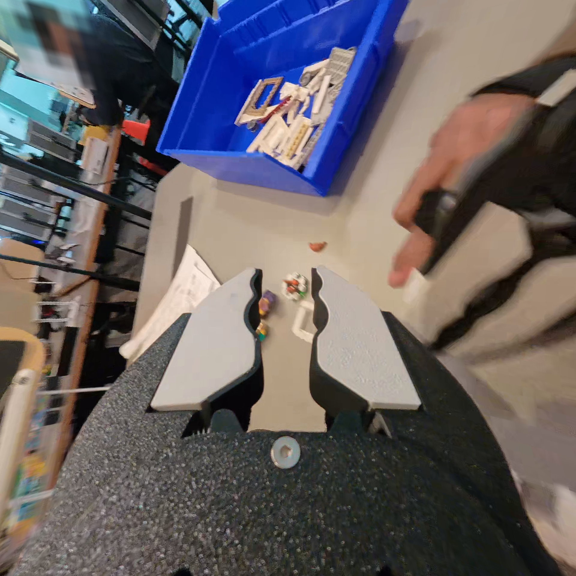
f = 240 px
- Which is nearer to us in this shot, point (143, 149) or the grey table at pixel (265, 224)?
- The grey table at pixel (265, 224).
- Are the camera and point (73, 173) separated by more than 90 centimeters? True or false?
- True.
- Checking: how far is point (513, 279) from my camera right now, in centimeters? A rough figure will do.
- ~12 centimeters.
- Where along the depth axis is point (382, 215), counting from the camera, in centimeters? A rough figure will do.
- ~24 centimeters.
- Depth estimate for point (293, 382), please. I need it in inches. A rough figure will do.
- ~10 inches.
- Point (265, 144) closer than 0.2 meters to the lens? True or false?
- False.
